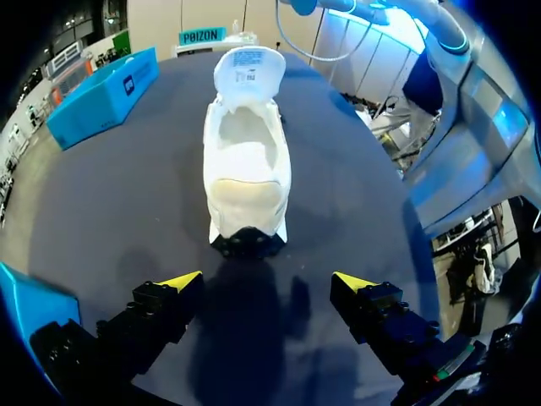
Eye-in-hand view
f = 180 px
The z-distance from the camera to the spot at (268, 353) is 15.5 centimeters.
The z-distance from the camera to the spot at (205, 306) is 17.3 centimeters.
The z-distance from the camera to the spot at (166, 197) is 23.0 centimeters.
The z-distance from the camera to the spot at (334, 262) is 21.6 centimeters.
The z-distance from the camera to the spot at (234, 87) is 17.5 centimeters.
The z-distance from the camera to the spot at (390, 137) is 179.0 centimeters.
